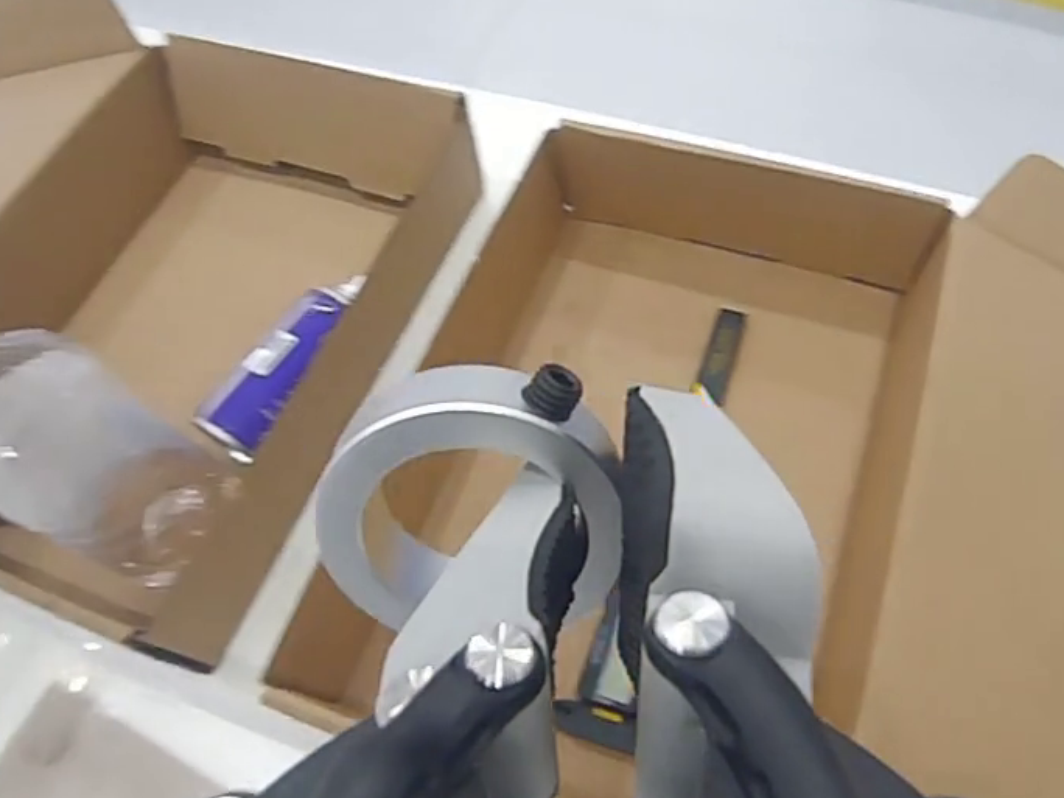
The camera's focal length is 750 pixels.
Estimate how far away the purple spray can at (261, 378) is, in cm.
37.5
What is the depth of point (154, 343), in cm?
42.5
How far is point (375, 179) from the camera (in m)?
0.448
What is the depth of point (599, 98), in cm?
171.2
